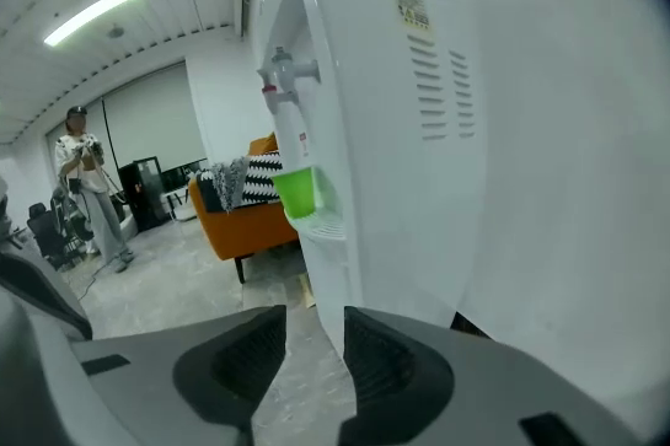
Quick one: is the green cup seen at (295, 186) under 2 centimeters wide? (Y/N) N
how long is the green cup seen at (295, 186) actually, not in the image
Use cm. The longest side of the green cup seen at (295, 186) is approximately 7.2 centimeters.
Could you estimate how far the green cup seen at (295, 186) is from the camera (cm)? By my estimate, the green cup seen at (295, 186) is 26.6 centimeters from the camera.
